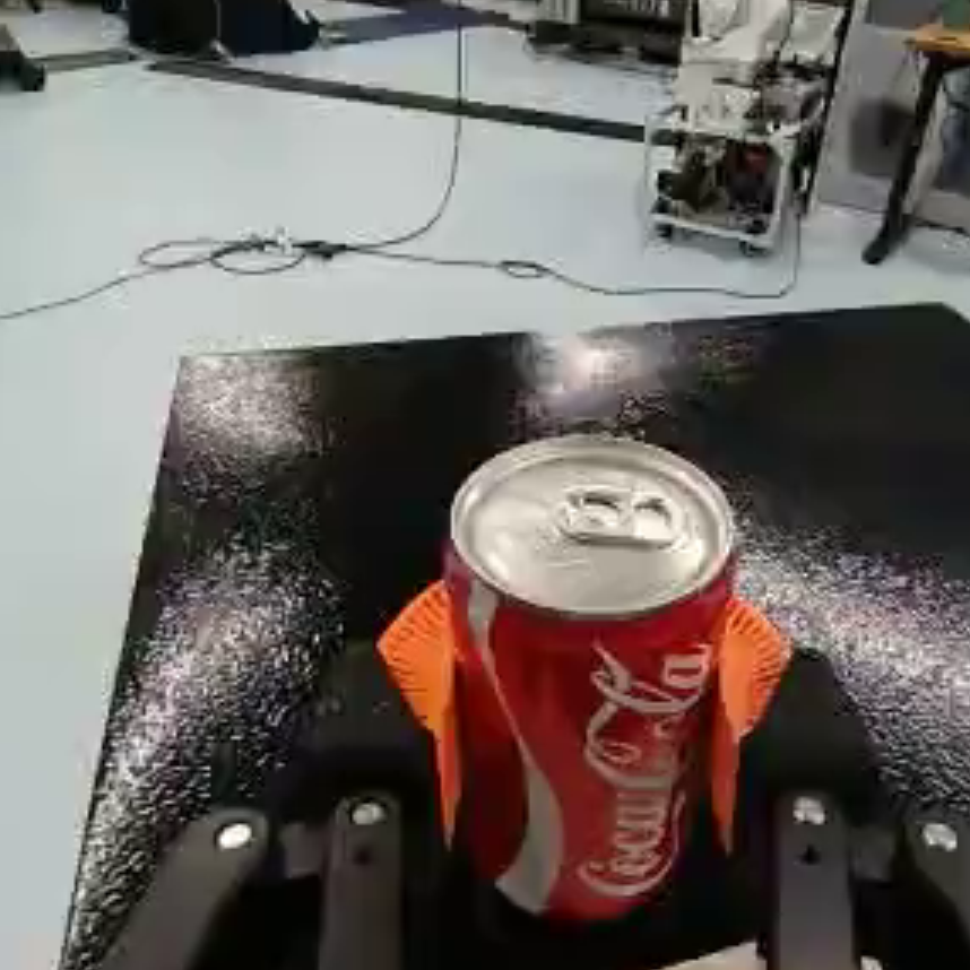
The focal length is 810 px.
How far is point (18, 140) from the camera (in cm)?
328.9
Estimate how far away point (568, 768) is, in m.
0.170
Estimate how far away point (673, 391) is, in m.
0.440
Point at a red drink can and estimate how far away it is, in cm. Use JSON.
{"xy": [615, 730], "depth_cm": 16.4}
